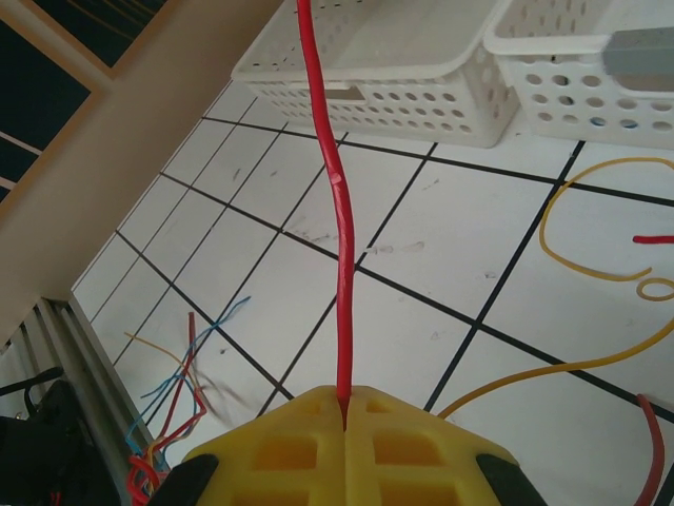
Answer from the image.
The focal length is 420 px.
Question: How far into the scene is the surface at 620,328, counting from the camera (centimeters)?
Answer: 19.5 centimeters

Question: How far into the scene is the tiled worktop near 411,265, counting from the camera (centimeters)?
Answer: 27.7 centimeters

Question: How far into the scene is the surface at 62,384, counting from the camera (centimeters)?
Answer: 43.3 centimeters

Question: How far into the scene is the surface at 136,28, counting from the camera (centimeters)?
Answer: 57.8 centimeters

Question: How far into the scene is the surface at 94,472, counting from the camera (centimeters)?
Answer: 34.5 centimeters

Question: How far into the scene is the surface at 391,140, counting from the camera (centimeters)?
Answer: 34.9 centimeters

